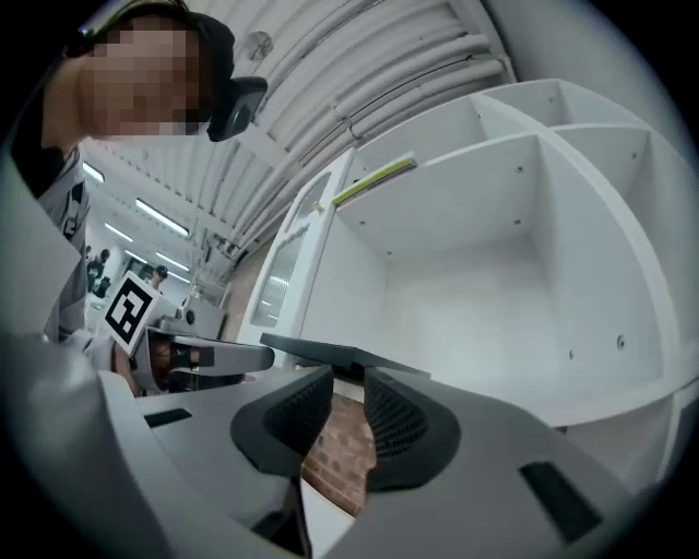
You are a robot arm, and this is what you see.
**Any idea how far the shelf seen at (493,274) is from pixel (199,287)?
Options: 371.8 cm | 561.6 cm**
371.8 cm

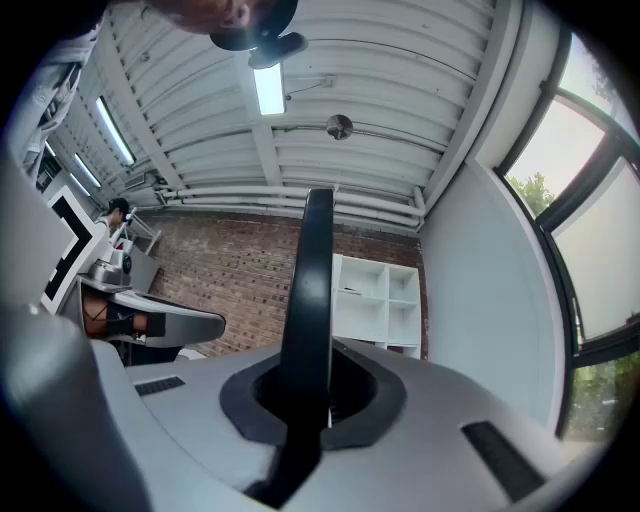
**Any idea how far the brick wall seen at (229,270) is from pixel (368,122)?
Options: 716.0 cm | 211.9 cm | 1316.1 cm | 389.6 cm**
211.9 cm

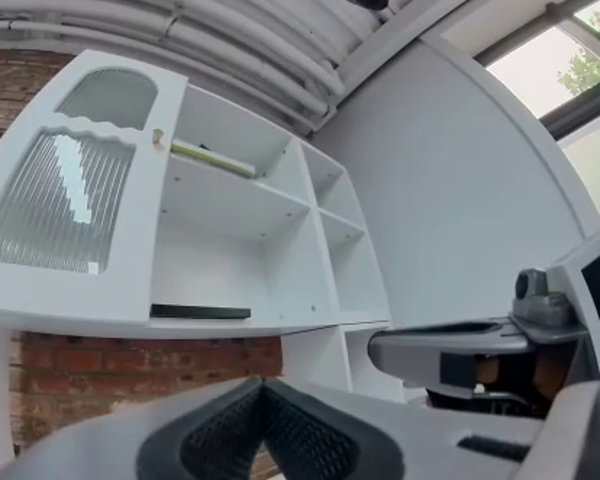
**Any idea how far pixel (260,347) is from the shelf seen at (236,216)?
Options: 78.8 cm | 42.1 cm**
42.1 cm

